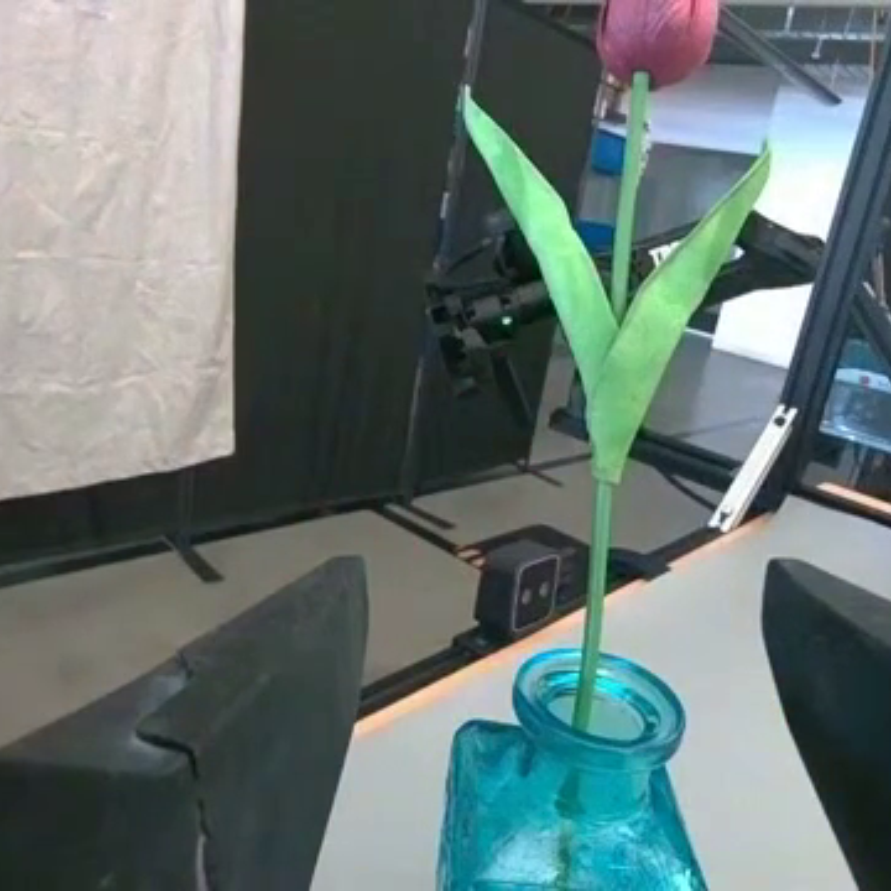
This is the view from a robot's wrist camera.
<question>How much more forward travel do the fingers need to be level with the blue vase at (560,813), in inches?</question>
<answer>2.5 in more.</answer>
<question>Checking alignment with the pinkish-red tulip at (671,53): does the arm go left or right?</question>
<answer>The pinkish-red tulip at (671,53)? right.</answer>
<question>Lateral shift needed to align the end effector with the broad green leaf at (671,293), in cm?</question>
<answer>Maybe 3.8 cm to the right.</answer>
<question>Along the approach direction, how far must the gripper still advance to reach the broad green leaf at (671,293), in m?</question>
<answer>0.128 m or so.</answer>
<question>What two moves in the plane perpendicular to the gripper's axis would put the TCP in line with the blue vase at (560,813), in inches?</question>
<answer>You'd move 0.2 in to the right and 4.1 in down.</answer>
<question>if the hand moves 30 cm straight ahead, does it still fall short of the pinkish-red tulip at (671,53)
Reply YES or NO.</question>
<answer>NO</answer>
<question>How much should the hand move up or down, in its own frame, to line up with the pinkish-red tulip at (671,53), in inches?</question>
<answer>It's 3.2 in up in the gripper's frame.</answer>
